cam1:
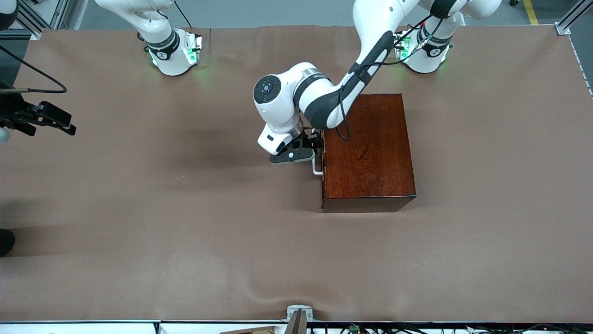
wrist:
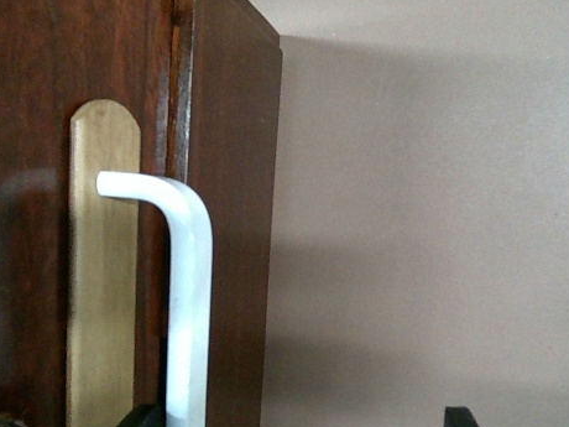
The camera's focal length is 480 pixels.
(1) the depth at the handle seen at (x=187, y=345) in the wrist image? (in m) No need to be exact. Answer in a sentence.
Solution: I'd say 0.14 meters.
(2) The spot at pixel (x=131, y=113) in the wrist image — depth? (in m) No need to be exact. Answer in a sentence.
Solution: The camera is 0.16 meters from the spot at pixel (x=131, y=113) in the wrist image.
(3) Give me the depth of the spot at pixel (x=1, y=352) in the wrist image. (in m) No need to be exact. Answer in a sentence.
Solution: That's 0.12 meters.
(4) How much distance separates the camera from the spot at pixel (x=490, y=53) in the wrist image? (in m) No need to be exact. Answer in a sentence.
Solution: That's 0.25 meters.
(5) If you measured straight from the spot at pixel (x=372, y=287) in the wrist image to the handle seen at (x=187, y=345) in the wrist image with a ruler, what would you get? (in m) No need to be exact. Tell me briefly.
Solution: About 0.16 meters apart.
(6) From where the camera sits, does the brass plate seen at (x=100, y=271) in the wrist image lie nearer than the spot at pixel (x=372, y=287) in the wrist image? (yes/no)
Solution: Yes
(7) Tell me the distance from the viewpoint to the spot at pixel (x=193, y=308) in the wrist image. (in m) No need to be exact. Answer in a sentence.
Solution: I'd say 0.14 meters.
